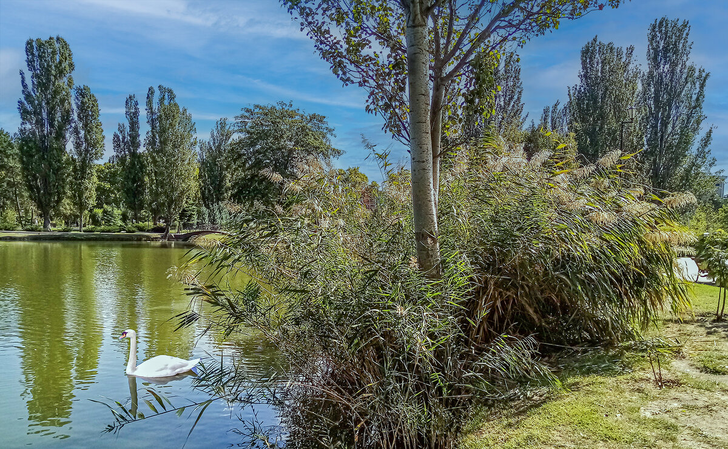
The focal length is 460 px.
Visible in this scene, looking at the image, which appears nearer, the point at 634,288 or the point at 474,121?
the point at 634,288

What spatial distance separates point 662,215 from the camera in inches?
216

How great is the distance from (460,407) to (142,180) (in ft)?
145

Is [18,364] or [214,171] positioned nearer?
[18,364]

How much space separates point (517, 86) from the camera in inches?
1078

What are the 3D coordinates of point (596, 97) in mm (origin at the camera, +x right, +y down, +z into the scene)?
(15159, -8283, 29891)

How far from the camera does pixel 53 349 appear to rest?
741cm

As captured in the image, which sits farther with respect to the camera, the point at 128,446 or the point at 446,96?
the point at 446,96

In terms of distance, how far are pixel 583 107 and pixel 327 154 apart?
1746cm

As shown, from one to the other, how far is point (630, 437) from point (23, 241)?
3920 centimetres

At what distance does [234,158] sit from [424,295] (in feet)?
97.5

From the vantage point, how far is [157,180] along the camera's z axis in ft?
128

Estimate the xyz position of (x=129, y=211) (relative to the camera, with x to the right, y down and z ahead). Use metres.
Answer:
(-25.27, -1.37, 49.31)

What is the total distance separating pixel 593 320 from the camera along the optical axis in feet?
15.3

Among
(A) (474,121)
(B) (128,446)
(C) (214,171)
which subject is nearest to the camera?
(B) (128,446)

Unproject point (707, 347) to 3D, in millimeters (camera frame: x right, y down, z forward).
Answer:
(3427, 1230, 4570)

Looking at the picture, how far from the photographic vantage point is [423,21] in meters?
4.54

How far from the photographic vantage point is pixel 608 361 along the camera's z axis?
171 inches

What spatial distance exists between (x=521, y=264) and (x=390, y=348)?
65.7 inches

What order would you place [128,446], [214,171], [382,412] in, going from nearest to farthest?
1. [382,412]
2. [128,446]
3. [214,171]

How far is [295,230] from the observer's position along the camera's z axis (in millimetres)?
4145

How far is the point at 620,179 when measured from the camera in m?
5.73

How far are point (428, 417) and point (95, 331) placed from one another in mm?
7511
